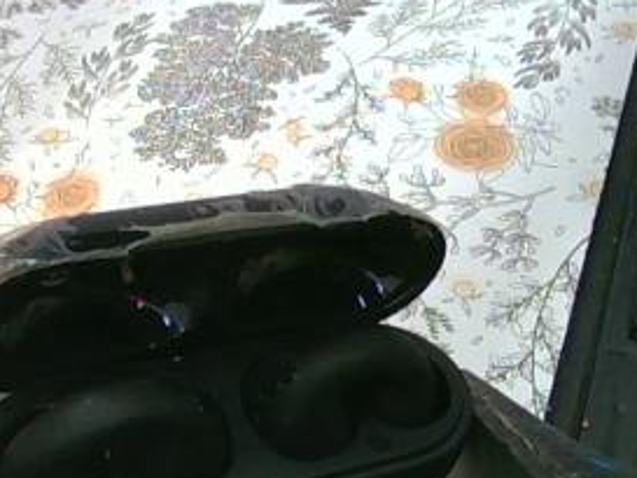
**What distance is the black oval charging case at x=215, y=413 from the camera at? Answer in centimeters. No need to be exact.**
11

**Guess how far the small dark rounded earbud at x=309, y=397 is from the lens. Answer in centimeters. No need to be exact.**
11

